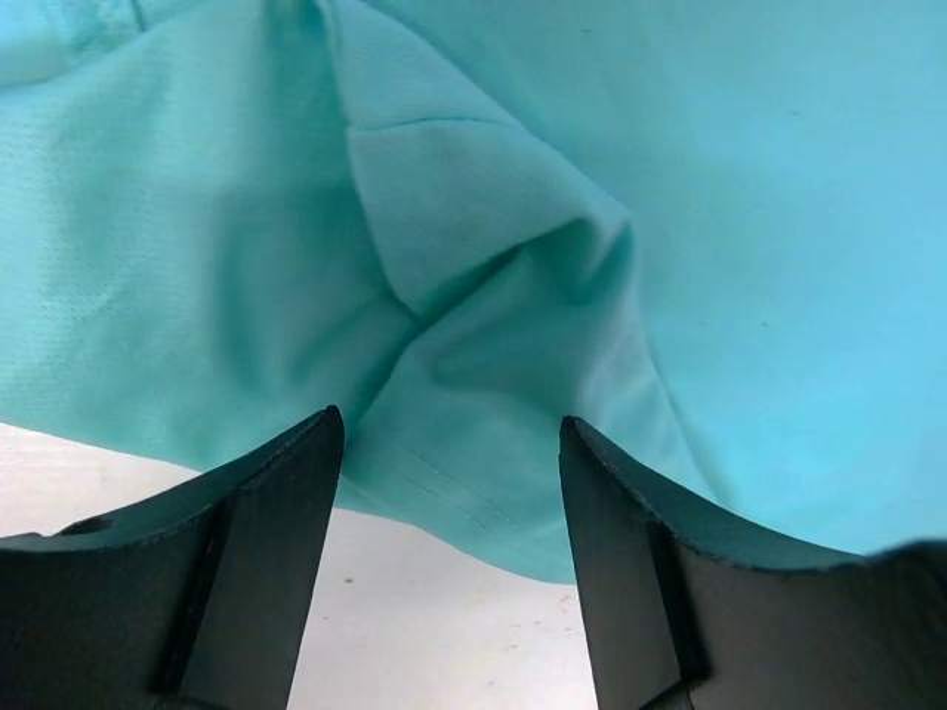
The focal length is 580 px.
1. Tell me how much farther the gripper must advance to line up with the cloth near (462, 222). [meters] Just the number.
0.032
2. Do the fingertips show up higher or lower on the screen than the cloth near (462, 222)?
lower
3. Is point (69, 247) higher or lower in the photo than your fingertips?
higher
